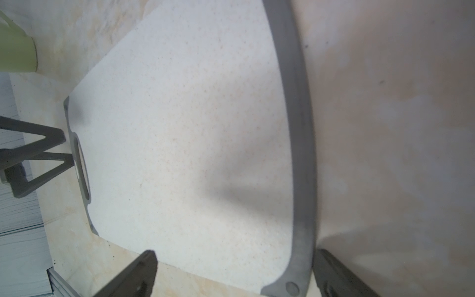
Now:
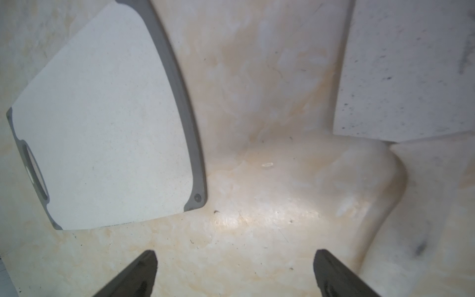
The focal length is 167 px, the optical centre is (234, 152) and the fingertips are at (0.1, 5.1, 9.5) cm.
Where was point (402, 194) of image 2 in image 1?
out of view
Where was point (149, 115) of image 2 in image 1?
[234, 145]
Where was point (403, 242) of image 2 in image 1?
out of view
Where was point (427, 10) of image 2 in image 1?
out of view
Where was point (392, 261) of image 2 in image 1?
out of view
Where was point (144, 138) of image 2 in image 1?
[218, 172]
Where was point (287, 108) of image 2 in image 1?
out of view
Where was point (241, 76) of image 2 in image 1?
out of view
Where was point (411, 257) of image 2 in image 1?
out of view
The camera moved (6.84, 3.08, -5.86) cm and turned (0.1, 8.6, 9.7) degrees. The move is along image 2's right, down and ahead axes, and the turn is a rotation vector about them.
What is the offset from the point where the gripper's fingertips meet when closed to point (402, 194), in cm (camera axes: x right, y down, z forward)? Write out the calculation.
Same point in image 1: out of view, so can't triangulate
Depth ≈ 10.7 cm
Right of the camera ≈ 10.9 cm
Down from the camera ≈ 2.5 cm
Offset = (right, down, depth) − fingertips = (10.9, 2.5, 10.7) − (0.1, 5.1, 9.5) = (10.8, -2.6, 1.2) cm
Between the fingers? no
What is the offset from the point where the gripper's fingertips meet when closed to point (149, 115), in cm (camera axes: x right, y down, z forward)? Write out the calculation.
Same point in image 1: (234, 145)
Lens distortion: small
Corrected for the turn = (234, 145) rotated by (-0.1, -8.6, -9.7) degrees = (208, 147)
Disparity in x = 208 − 149 = 59 px
Pixels from centre = 208 − 234 = -26 px
Depth = (focal length × move right − pixels from centre × move ahead) / disparity = (167 × 6.84 − (-26) × (-5.86)) / 59 = (1142.28 − 152.36) / 59 = 989.92 / 59 = 16.8 cm
Right of the camera ≈ -8.6 cm
Down from the camera ≈ -3.4 cm
Offset = (right, down, depth) − fingertips = (-8.6, -3.4, 16.8) − (0.1, 5.1, 9.5) = (-8.7, -8.5, 7.3) cm
Between the fingers? no
